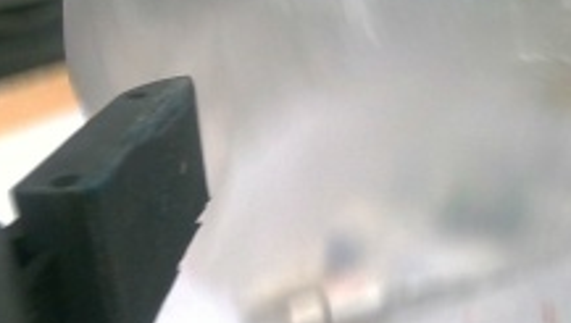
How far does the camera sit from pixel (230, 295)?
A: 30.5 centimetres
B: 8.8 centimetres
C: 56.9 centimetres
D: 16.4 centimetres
A

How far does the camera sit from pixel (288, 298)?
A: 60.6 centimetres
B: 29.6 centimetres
B

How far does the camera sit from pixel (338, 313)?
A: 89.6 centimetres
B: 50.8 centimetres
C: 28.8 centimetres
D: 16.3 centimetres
C

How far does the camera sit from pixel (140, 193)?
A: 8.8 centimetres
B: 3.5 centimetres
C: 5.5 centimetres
A

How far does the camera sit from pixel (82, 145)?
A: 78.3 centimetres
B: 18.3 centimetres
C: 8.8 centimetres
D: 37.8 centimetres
C

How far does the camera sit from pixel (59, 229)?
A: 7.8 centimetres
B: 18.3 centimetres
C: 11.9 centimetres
A

